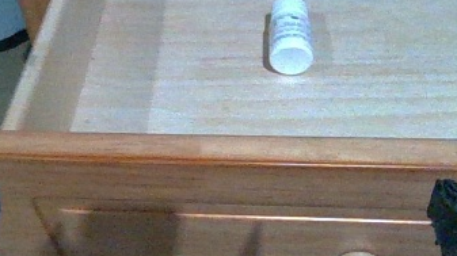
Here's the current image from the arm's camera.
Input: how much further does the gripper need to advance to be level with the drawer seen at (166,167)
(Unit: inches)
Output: About 3.6 inches, forward only.
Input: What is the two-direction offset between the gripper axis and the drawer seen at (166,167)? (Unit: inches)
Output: Move the gripper 0.3 inches to the left and 2.6 inches down.
